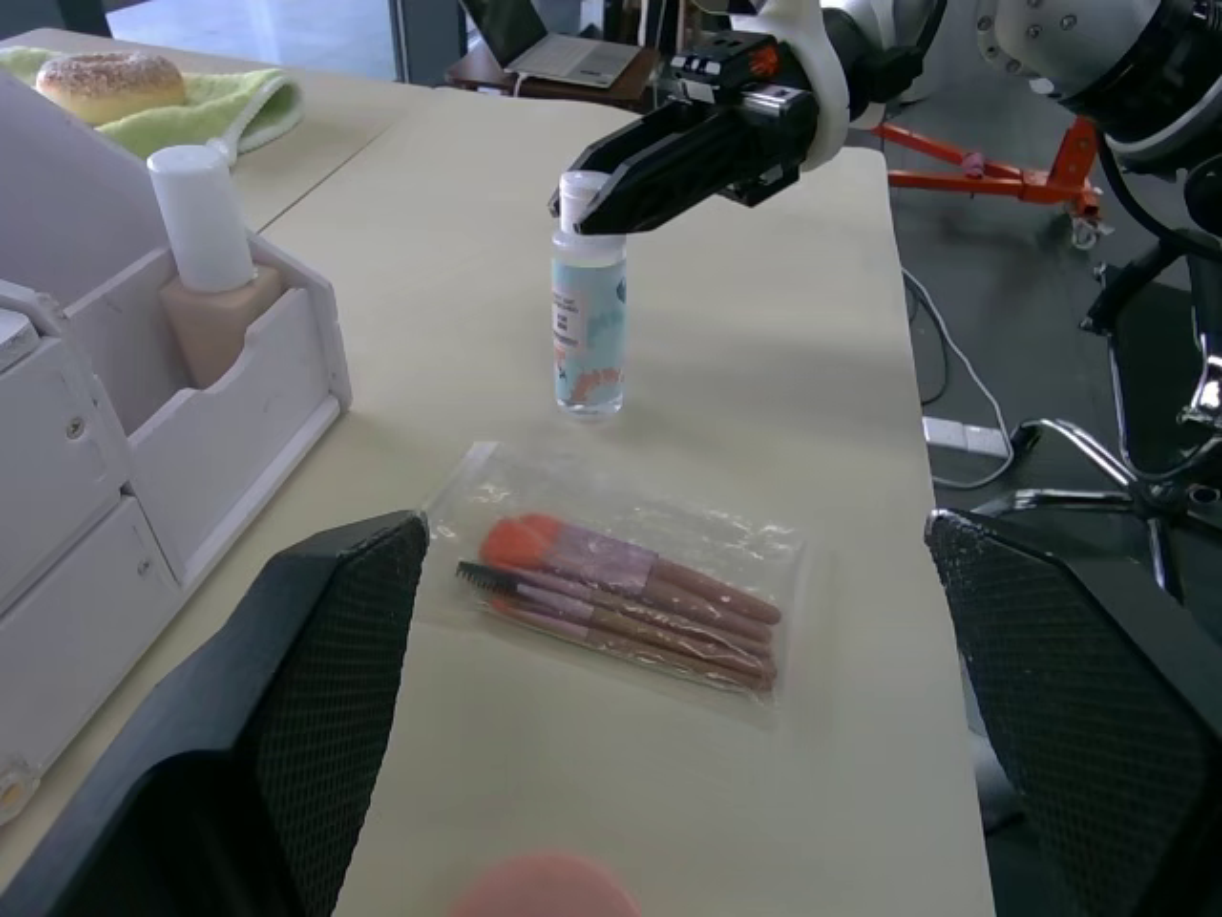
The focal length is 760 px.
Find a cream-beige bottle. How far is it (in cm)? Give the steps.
Pixel: (222, 291)
Endpoints: (169, 147), (242, 346)
Size in pixels = √((242 - 169)² + (346 - 147)²) = 212 px
Actual size ≈ 6.9 cm
Depth = focal length × actual size / size in pixels = 760 × 6.9 / 212 = 24.7 cm
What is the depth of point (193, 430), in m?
0.249
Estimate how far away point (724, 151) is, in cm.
29.0
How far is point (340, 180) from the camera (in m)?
0.514
